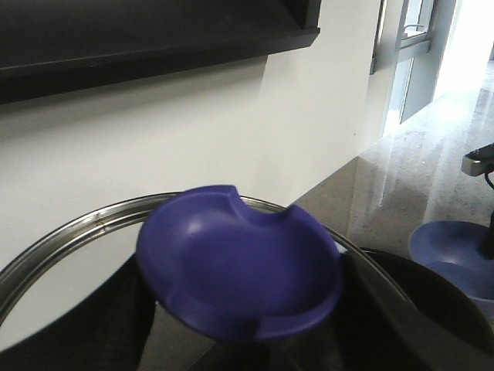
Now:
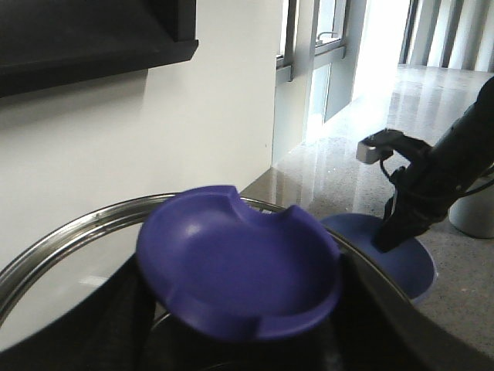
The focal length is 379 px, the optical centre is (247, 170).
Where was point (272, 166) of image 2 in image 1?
[357, 155]
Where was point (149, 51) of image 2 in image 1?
[282, 38]
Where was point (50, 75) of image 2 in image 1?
[215, 57]
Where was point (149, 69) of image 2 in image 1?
[269, 55]
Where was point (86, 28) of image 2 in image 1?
[239, 18]
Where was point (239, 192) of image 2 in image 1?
[326, 177]
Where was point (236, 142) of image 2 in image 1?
[329, 129]
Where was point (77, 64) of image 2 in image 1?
[233, 48]
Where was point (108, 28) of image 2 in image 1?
[253, 18]
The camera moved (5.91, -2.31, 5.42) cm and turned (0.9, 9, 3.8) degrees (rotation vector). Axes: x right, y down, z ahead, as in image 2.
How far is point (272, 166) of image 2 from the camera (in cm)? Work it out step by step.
Match in image 1: (357, 155)
Lens distortion: small
Corrected for the turn = (357, 155) rotated by (-0.9, -9, -3.8) degrees = (294, 156)
Disparity in x = 294 - 272 = 22 px
Pixels from centre = 294 - 247 = 47 px
Depth = (focal length * move right - pixels from centre * move ahead) / disparity = (379 * 5.91 - 47 * 5.42) / 22 = (2239.89 - 254.74) / 22 = 1985.15 / 22 = 90.2 cm
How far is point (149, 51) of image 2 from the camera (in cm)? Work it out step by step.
Match in image 1: (282, 38)
Lens distortion: small
Corrected for the turn = (282, 38) rotated by (-0.9, -9, -3.8) degrees = (214, 45)
Disparity in x = 214 - 149 = 65 px
Pixels from centre = 214 - 247 = -33 px
Depth = (focal length * move right - pixels from centre * move ahead) / disparity = (379 * 5.91 - (-33) * 5.42) / 65 = (2239.89 - (-178.86)) / 65 = 2418.75 / 65 = 37.2 cm
